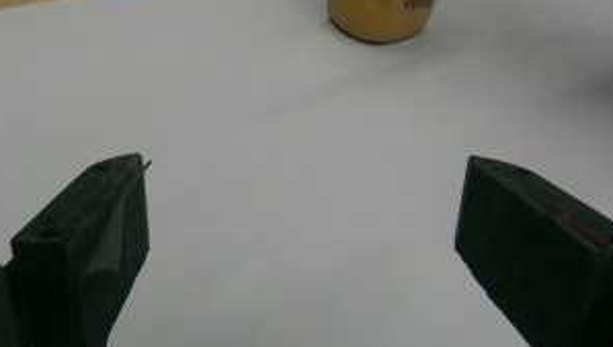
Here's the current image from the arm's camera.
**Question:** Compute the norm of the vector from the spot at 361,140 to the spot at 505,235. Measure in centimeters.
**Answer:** A string stretched from the spot at 361,140 to the spot at 505,235 would measure 17.4 cm.

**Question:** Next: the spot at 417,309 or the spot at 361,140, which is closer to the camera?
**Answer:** The spot at 417,309 and the spot at 361,140 differ in depth, and the closer of them is the spot at 417,309.

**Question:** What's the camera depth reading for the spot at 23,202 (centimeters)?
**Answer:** From where the picture was taken, the spot at 23,202 is about 18.9 cm away.

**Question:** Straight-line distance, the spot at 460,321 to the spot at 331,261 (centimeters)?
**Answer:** The spot at 460,321 and the spot at 331,261 are 5.6 cm apart.

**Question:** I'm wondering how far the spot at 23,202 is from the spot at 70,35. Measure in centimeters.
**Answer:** A string stretched from the spot at 70,35 to the spot at 23,202 would measure 15.6 cm.

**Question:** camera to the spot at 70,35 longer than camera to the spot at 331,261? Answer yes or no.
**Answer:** yes

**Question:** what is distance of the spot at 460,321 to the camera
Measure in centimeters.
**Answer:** From the lens, the spot at 460,321 is about 18.7 cm away.

